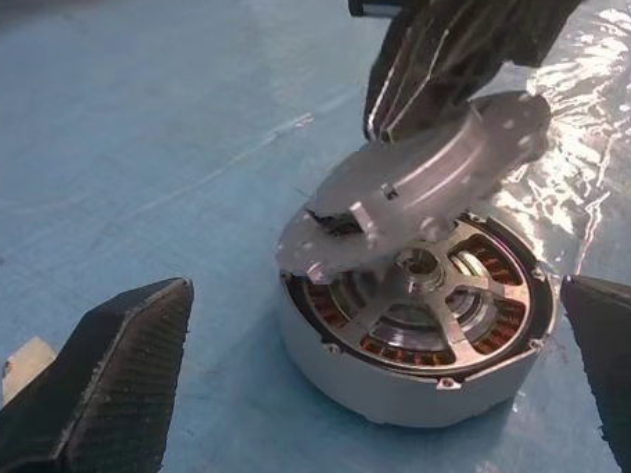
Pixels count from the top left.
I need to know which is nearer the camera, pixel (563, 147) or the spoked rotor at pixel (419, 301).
the spoked rotor at pixel (419, 301)
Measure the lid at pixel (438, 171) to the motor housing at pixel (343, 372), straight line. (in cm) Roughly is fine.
7 cm
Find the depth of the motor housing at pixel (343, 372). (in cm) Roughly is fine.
16 cm
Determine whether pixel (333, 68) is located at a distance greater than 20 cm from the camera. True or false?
true
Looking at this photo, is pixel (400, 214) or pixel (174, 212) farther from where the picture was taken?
pixel (174, 212)
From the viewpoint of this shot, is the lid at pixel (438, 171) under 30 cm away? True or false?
true
